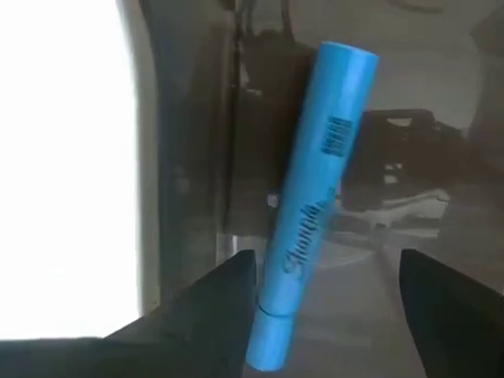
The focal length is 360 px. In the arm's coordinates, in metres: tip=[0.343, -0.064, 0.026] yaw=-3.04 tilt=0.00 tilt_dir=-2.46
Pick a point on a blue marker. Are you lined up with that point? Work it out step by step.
Blue marker: at (305, 191)
Where the gripper would land: (322, 221)
Offset right in the picture ~ -0.008 m
Offset up in the picture ~ 0.021 m
Picture right, in the arm's axes = (cos(yaw), sin(yaw)) = (cos(-3.04), sin(-3.04)) = (-0.995, -0.101)
Picture up, in the arm's axes = (-sin(yaw), cos(yaw)) = (0.101, -0.995)
Move = offset right * picture right + offset up * picture up = -0.008 * (-0.995, -0.101) + 0.021 * (0.101, -0.995) = (0.010, -0.020) m
Goal = tip + move = (0.343, -0.064) + (0.010, -0.020) = (0.353, -0.084) m
Distance to move = sqrt(0.010**2 + (-0.020)**2) = 0.022 m
Lined up (within 0.02 m)? 0.022 >= 0.02, so no
